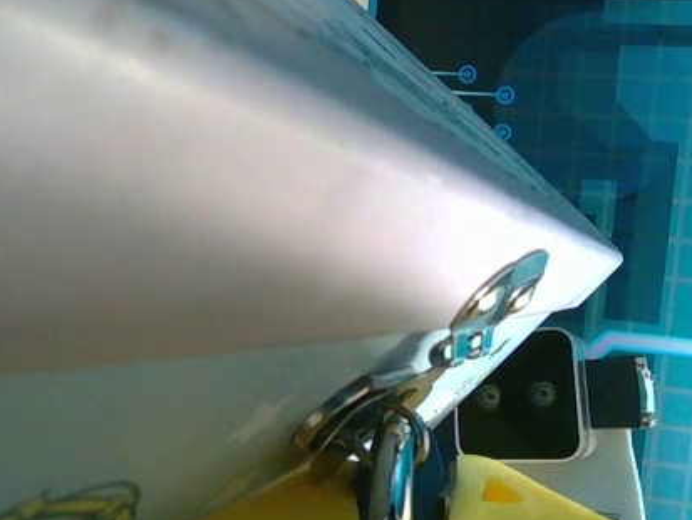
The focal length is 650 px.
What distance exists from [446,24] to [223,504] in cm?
63.7

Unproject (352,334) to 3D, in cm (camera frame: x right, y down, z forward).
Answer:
(0.1, 0.8, 6.7)

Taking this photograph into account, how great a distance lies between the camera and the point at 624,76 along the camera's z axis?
1.975 feet

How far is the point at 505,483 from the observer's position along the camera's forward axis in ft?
0.263

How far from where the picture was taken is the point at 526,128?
63.0 centimetres

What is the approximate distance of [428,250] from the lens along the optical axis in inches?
2.61

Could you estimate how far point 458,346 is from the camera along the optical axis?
0.304 feet

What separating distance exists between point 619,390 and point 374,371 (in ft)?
0.509

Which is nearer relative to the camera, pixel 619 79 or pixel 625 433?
pixel 625 433

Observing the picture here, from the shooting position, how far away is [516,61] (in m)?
0.628

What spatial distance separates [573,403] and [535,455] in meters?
0.021

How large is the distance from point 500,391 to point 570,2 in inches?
20.49

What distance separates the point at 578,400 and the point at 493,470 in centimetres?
13.1

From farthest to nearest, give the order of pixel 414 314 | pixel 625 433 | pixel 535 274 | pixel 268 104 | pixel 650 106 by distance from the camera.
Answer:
pixel 650 106
pixel 625 433
pixel 535 274
pixel 414 314
pixel 268 104

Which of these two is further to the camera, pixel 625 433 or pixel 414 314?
pixel 625 433

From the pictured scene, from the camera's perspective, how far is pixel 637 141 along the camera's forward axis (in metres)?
0.603

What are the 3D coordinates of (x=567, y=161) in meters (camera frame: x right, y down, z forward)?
(0.216, -0.096, 0.622)

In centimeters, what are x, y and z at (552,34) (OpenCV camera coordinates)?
(20.0, -21.9, 61.7)

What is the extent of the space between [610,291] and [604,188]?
0.100m

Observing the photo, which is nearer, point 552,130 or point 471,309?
point 471,309

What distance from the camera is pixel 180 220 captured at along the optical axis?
0.136 ft

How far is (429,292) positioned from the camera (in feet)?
0.240

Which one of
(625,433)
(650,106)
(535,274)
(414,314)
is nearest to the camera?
(414,314)
